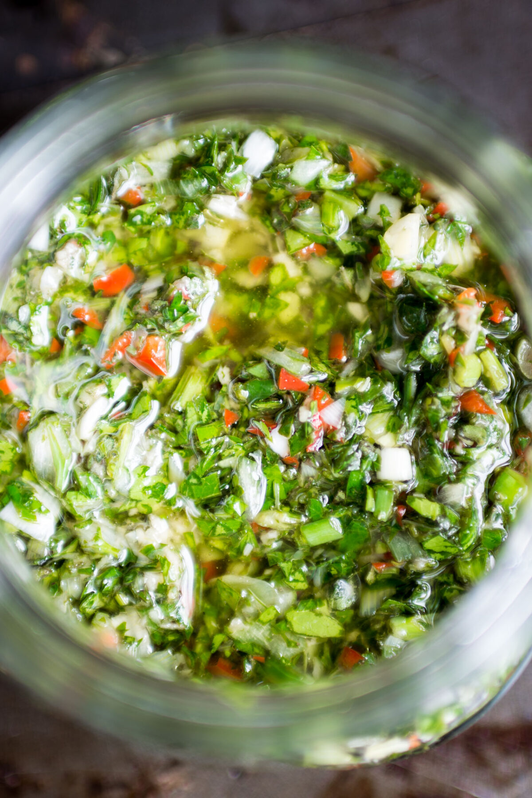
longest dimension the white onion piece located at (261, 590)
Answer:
0.5 in
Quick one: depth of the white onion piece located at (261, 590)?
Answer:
5.5 in
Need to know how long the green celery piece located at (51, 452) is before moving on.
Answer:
0.5 in
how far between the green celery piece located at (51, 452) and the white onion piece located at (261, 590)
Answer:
1.5 in
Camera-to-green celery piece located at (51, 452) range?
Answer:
5.5 in
